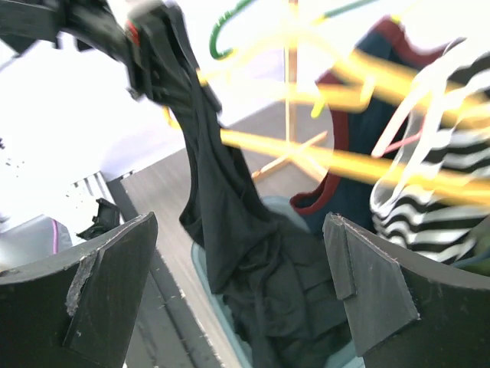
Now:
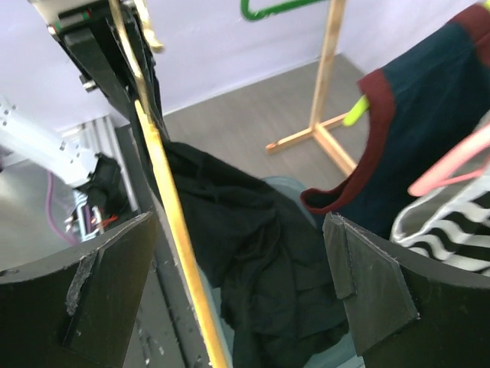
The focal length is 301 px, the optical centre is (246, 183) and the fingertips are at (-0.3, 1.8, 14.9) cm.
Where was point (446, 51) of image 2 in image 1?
[373, 52]
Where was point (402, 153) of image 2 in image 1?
[363, 137]
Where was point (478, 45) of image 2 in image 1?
[394, 45]
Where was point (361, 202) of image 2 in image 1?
[342, 196]
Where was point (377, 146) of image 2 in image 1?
[342, 138]
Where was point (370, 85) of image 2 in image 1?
[324, 82]
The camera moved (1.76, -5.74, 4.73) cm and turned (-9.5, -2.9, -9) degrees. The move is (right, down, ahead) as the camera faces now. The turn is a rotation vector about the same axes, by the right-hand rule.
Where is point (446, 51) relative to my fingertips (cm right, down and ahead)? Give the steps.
In image 1: (373, 52)
Lens distortion: small
Corrected for the turn = (373, 52) rotated by (9.5, 2.9, 9) degrees = (429, 9)
Disparity in y = 9 - 51 = -42 px
Pixels from centre = 9 - 183 = -174 px
Depth = (focal length × move down - pixels from centre × move ahead) / disparity = (301 × (-5.74) - (-174) × 4.73) / (-42) = (-1727.74 - (-823.02)) / (-42) = -904.72 / (-42) = 21.5 cm
Right of the camera ≈ 14.5 cm
Down from the camera ≈ -9.6 cm
Offset = (right, down, depth) - fingertips = (14.5, -9.6, 21.5) - (-0.3, 1.8, 14.9) = (14.8, -11.4, 6.6) cm
Between the fingers? no
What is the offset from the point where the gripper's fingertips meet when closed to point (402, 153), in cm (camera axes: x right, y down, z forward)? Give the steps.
In image 1: (363, 137)
Lens distortion: small
Corrected for the turn = (363, 137) rotated by (9.5, 2.9, 9) degrees = (396, 104)
Disparity in y = 104 - 153 = -49 px
Pixels from centre = 104 - 183 = -79 px
Depth = (focal length × move down - pixels from centre × move ahead) / disparity = (301 × (-5.74) - (-79) × 4.73) / (-49) = (-1727.74 - (-373.67)) / (-49) = -1354.07 / (-49) = 27.6 cm
Right of the camera ≈ 14.5 cm
Down from the camera ≈ -2.8 cm
Offset = (right, down, depth) - fingertips = (14.5, -2.8, 27.6) - (-0.3, 1.8, 14.9) = (14.8, -4.6, 12.7) cm
Between the fingers? no
